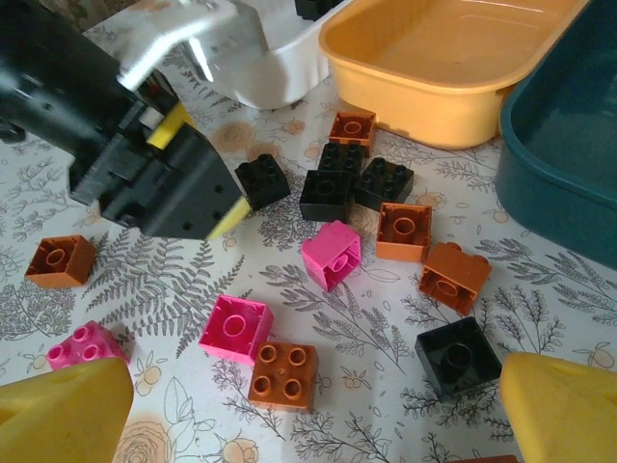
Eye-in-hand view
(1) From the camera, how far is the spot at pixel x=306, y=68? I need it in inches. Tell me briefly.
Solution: Along the camera's viewing axis, the spot at pixel x=306, y=68 is 12.9 inches out.
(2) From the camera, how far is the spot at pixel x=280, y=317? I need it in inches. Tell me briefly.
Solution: Along the camera's viewing axis, the spot at pixel x=280, y=317 is 9.3 inches out.
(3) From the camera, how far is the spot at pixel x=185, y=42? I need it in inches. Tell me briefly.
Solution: Along the camera's viewing axis, the spot at pixel x=185, y=42 is 7.5 inches out.
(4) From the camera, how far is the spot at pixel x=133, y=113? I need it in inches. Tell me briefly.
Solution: Along the camera's viewing axis, the spot at pixel x=133, y=113 is 6.9 inches out.
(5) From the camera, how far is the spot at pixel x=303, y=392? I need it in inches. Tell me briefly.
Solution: Along the camera's viewing axis, the spot at pixel x=303, y=392 is 7.4 inches out.
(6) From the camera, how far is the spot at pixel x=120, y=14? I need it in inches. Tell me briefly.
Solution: Along the camera's viewing axis, the spot at pixel x=120, y=14 is 21.0 inches out.
